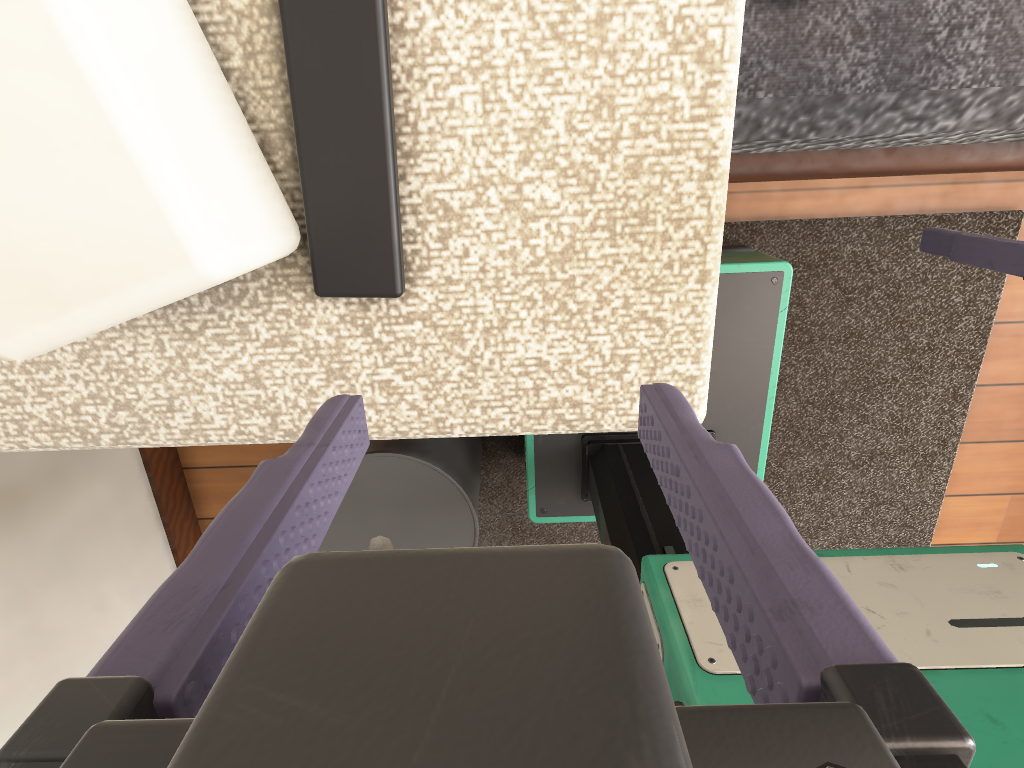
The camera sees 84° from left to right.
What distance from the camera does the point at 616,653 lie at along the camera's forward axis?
0.04m

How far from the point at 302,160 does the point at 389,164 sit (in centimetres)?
4.4

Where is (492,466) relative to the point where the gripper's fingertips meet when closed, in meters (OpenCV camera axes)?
(-0.038, 0.165, 1.019)

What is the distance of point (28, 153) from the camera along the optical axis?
0.21 meters

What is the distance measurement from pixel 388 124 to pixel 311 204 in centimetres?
5.8

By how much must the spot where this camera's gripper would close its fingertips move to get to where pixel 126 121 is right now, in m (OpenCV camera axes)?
(-0.136, -0.104, 0.035)

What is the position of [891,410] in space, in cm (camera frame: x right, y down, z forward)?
(76.4, 5.3, 113.4)

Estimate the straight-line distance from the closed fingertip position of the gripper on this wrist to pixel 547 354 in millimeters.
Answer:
175

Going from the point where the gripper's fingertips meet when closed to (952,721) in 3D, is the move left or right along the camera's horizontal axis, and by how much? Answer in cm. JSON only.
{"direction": "right", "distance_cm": 5.3}

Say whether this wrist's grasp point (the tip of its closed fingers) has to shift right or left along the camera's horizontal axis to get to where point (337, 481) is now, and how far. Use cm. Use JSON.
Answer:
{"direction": "left", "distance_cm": 4.0}

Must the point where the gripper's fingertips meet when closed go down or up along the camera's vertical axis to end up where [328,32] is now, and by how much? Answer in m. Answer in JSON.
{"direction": "up", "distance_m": 0.175}

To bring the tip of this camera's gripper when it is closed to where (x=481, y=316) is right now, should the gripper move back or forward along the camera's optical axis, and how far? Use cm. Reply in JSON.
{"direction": "forward", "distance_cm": 16.2}

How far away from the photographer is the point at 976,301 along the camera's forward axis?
1.05 metres

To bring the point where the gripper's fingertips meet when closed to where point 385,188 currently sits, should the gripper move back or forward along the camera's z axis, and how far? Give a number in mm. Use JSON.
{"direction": "forward", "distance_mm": 123}

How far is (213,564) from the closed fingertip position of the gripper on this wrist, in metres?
0.09

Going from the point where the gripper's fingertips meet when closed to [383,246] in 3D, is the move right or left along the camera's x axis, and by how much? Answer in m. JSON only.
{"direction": "left", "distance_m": 0.066}

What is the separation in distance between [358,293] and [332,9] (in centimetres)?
13.4

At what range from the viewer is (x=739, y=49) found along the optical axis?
284 millimetres

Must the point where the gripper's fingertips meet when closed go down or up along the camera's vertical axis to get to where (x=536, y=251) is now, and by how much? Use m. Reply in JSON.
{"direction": "up", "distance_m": 0.084}

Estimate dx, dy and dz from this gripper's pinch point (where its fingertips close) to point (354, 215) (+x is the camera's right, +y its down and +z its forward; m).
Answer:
(-0.080, -0.098, 0.128)
